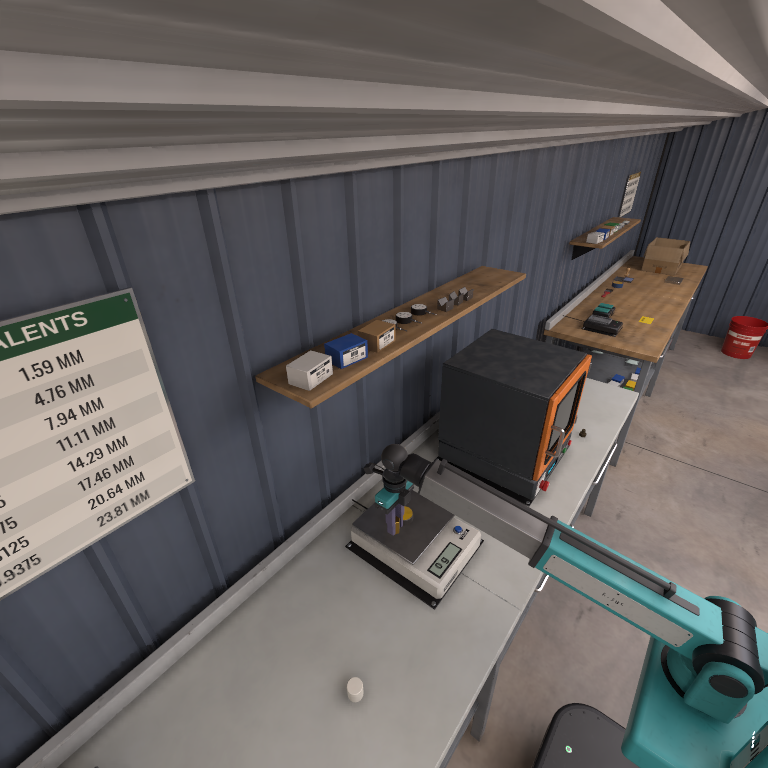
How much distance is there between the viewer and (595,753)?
1.47m

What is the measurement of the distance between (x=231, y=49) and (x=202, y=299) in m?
0.77

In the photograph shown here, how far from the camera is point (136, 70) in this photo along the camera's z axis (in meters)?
0.29

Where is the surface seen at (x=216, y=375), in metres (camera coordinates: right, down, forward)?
(-0.424, -0.022, 1.090)

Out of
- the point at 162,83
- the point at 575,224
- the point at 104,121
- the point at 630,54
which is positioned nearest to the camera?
the point at 162,83

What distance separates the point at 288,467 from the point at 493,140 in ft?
3.70

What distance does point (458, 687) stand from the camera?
42.89 inches

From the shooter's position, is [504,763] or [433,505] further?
[504,763]

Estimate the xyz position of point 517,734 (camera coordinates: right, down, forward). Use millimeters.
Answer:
(540, 1419, 1742)

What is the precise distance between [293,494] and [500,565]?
723 millimetres

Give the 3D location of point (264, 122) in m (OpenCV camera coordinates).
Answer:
(-0.141, -0.309, 0.508)

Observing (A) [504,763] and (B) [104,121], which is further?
(A) [504,763]

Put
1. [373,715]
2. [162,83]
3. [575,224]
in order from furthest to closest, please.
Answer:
[575,224] → [373,715] → [162,83]

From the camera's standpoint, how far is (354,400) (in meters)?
1.60

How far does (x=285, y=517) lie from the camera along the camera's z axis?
4.895 ft

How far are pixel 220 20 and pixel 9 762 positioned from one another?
1.50m

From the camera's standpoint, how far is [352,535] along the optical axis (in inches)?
56.84

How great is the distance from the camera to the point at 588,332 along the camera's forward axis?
2.91 metres

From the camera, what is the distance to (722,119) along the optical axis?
4144 mm

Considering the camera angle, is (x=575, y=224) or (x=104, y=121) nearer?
(x=104, y=121)

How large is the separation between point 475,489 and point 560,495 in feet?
2.44

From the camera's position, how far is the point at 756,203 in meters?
4.24

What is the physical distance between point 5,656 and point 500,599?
1.20m
